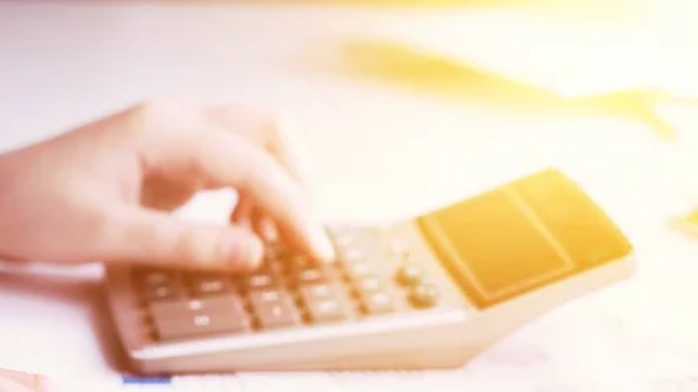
(1) What distance separates the calculator keypad at pixel (x=288, y=288) from the camera?
Solution: about 687 millimeters
(2) Camera distance of the calculator at pixel (x=380, y=288)?
Solution: about 680 millimeters
(3) Roughly how long would you say the calculator at pixel (x=380, y=288) is?
Solution: about 172 millimeters
